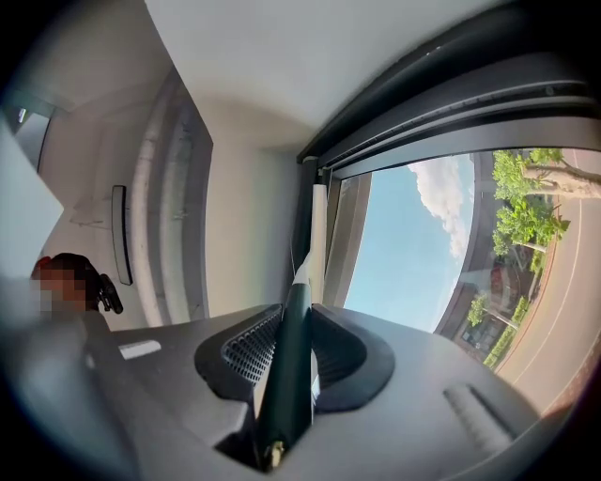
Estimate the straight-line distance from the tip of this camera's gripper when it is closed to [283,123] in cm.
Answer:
28.9

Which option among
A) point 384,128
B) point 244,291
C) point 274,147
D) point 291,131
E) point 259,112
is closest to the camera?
point 384,128

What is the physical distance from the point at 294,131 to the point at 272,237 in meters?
0.281

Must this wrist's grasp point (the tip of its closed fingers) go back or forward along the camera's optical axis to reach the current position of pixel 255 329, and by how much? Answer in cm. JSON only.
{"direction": "back", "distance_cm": 3.3}

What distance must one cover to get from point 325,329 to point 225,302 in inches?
17.71

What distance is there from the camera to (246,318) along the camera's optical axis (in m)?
0.080

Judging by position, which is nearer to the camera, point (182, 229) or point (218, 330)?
point (218, 330)

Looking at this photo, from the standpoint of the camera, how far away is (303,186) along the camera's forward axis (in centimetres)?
32.9

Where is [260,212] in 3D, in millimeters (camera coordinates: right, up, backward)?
(-111, 70, -394)

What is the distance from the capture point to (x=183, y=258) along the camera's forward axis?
53.9 cm

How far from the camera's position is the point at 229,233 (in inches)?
14.92

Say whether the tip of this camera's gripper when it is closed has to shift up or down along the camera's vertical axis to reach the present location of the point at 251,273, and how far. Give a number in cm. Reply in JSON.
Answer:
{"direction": "down", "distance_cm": 6.1}

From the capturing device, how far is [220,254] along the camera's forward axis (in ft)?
1.250

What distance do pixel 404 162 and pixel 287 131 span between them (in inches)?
8.77

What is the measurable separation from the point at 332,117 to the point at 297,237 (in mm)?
257

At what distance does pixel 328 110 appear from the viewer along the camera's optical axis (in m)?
0.169

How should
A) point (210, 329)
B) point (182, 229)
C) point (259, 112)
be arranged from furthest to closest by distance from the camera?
point (182, 229), point (259, 112), point (210, 329)

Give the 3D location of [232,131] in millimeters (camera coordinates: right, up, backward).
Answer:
(-148, 234, -253)

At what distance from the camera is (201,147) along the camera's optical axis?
0.472 m

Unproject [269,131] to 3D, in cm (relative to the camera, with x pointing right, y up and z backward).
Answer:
(-6.4, 22.2, -25.6)

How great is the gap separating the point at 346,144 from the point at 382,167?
3.06 inches

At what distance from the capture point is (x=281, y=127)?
23.5 cm

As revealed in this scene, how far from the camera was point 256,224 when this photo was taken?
397 millimetres

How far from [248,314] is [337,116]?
26.7 cm

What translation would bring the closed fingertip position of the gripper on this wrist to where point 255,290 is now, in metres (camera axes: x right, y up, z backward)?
(-0.136, -0.122, -0.331)

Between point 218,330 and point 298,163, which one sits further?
point 298,163

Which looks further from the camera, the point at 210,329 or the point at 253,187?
the point at 253,187
